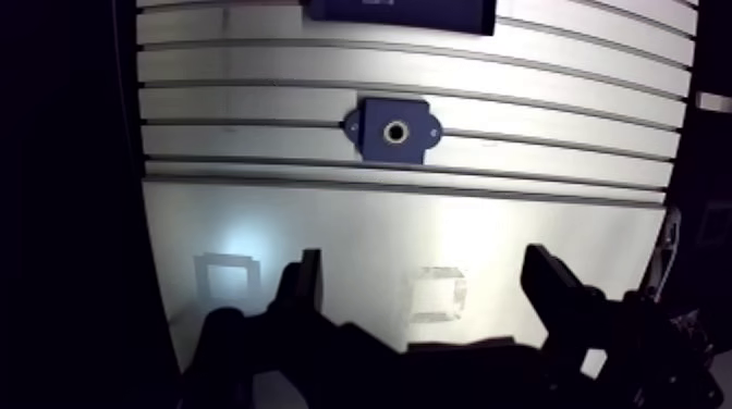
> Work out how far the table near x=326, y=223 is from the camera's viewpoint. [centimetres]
54.6 centimetres.
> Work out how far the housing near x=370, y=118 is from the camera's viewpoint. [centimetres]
47.8 centimetres.
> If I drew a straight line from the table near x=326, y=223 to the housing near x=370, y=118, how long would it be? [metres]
0.152 metres.
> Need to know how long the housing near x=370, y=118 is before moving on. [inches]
4.9 inches.
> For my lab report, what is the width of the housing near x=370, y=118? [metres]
0.077 metres.
